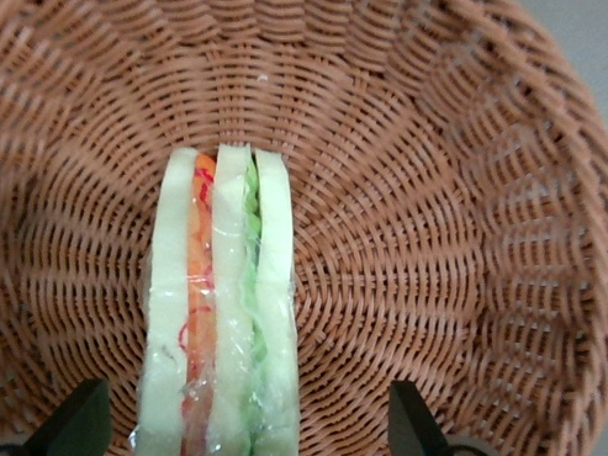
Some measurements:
### I want to know how far the point at <565, 296> is from the camera. Round it. Reply in plain English.
19 centimetres or so.

### hey which is further back, the point at <169, 152> or the point at <233, 327>
Reply in plain English.
The point at <169, 152> is more distant.

### How far away from the viewer does the point at <490, 130> sit? Round it. Reply in plain English.
About 19 centimetres from the camera.

### Checking: how far is the point at <233, 327> from the point at <490, 130>? Round it. Reply in plain English.
Roughly 13 centimetres in a straight line.

